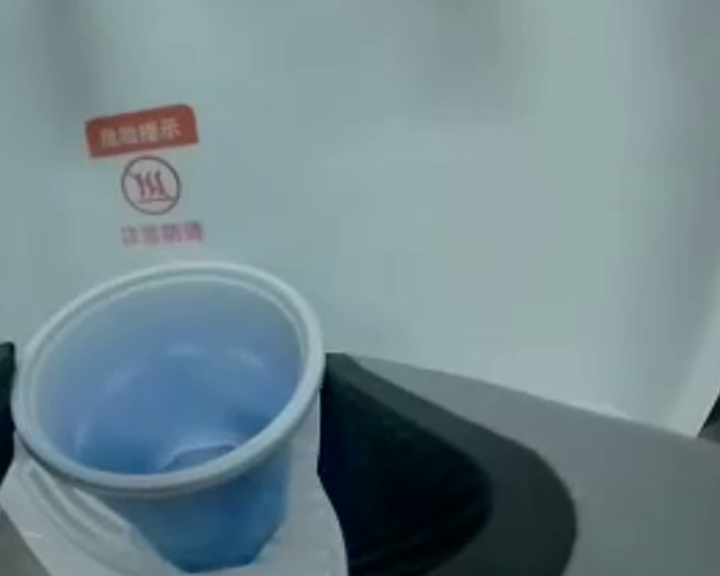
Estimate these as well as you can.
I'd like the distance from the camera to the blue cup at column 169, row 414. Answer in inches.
4.1
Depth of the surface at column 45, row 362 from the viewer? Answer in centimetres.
7.9
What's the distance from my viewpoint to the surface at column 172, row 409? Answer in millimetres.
104
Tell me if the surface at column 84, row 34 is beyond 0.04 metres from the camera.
Yep.
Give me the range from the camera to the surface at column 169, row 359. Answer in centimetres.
10.2
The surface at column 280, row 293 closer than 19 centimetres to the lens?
Yep.
